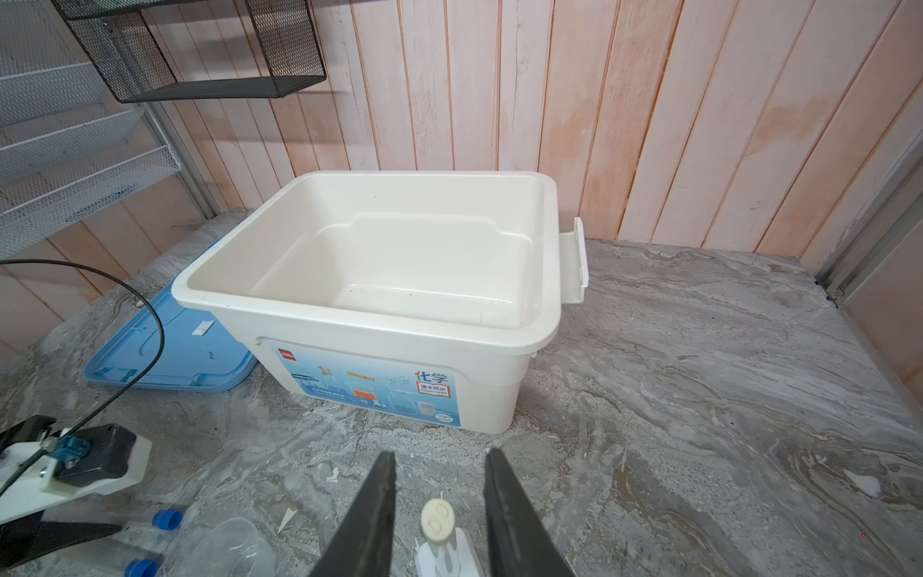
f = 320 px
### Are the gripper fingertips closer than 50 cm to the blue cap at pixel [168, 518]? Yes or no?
yes

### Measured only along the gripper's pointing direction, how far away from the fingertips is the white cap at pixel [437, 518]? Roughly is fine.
2 cm in the pointing direction.

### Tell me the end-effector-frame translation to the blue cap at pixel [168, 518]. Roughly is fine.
Go 25 cm left, 23 cm down and 11 cm forward.

